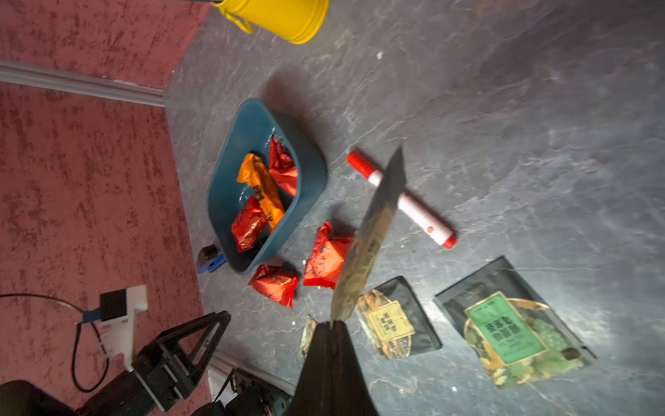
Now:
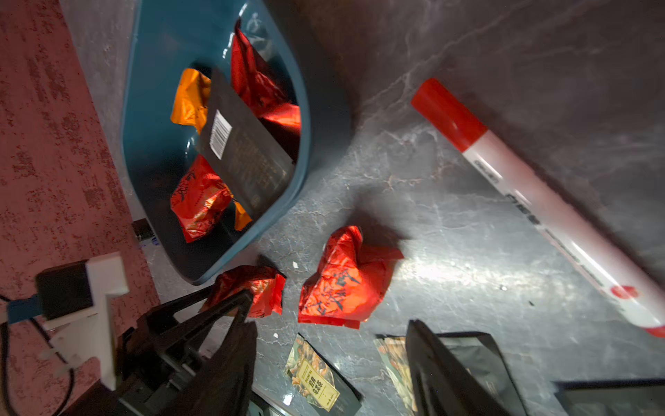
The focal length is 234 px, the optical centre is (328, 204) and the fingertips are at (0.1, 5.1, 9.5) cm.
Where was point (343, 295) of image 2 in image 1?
[324, 259]
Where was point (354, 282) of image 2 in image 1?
[328, 249]
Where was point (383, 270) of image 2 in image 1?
[343, 244]
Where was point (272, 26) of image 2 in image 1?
[282, 134]
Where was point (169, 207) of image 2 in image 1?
[231, 231]
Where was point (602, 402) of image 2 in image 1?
[450, 297]
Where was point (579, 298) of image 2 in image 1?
[429, 243]
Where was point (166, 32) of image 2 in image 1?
[239, 136]
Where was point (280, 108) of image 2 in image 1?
[291, 169]
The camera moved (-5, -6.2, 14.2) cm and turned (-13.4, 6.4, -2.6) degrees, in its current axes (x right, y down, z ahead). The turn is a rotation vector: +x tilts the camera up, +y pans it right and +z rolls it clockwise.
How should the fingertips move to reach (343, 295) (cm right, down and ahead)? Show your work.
In image 1: (324, 259)
Lens distortion: small
Without the rotation = (324, 259) rotated by (13.4, -6.4, 2.6) degrees = (297, 203)
Parallax in y = 203 - 295 = -92 px
Pixels from centre = 203 - 204 = -1 px
Depth = (focal length * move down - pixels from centre * move ahead) / parallax = (234 * (-6.2) - (-1) * 14.2) / (-92) = (-1450.8 - (-14.2)) / (-92) = -1436.6 / (-92) = 15.6 cm
Right of the camera: about 1.1 cm
Down from the camera: about 5.7 cm
From the fingertips = (right, down, depth) - fingertips = (1.1, 5.7, 15.6) - (0.1, 5.1, 9.5) = (1.0, 0.6, 6.1) cm
Between the fingers? no
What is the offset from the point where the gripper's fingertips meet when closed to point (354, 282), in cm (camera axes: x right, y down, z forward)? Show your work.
In image 1: (328, 249)
Lens distortion: small
Without the rotation = (328, 249) rotated by (13.4, -6.4, 2.6) degrees = (301, 193)
Parallax in y = 193 - 282 = -89 px
Pixels from centre = 193 - 204 = -11 px
Depth = (focal length * move down - pixels from centre * move ahead) / parallax = (234 * (-6.2) - (-11) * 14.2) / (-89) = (-1450.8 - (-156.2)) / (-89) = -1294.6 / (-89) = 14.5 cm
Right of the camera: about 1.7 cm
Down from the camera: about 4.5 cm
From the fingertips = (right, down, depth) - fingertips = (1.7, 4.5, 14.5) - (0.1, 5.1, 9.5) = (1.6, -0.6, 5.0) cm
Between the fingers? no
